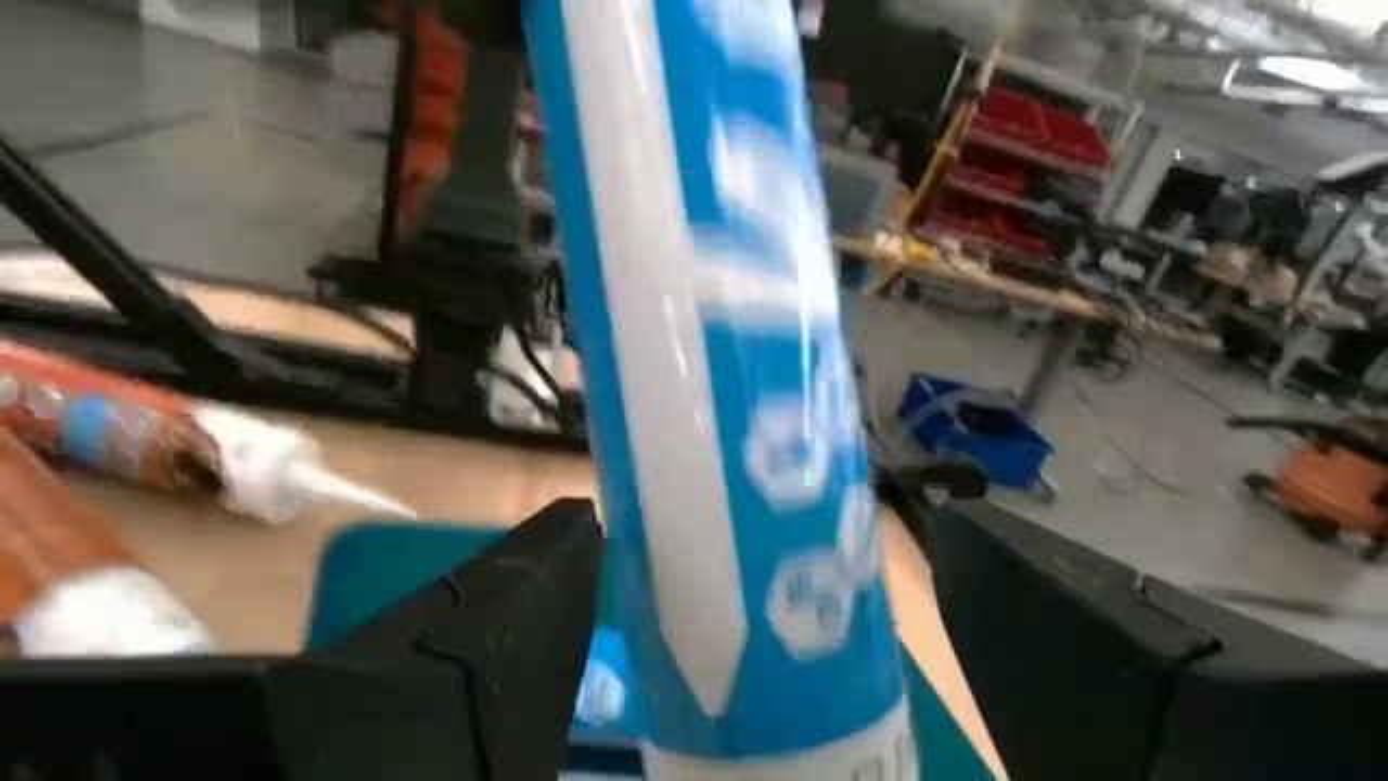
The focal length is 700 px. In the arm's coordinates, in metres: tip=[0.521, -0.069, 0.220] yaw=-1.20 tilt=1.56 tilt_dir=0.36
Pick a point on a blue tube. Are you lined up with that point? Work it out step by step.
Blue tube: at (705, 369)
Going straight down, the gripper lands at: (765, 514)
Error right in the image ~ -0.016 m
Error up in the image ~ -0.006 m (measured parallel to the ground, though from here the point appears above the landing spot)
Image right, in the arm's axes = (cos(yaw), sin(yaw)) = (cos(-1.20), sin(-1.20)) = (0.362, -0.932)
Image up, in the arm's axes = (-sin(yaw), cos(yaw)) = (0.932, 0.362)
Move = error right * image right + error up * image up = -0.016 * (0.362, -0.932) + (-0.006) * (0.932, 0.362) = (-0.011, 0.013) m
Target = tip + move = (0.521, -0.069) + (-0.011, 0.013) = (0.510, -0.056) m
Length of the move = sqrt((-0.011)**2 + 0.013**2) = 0.017 m
Lined up (within 0.02 m)? 0.017 < 0.02, so yes
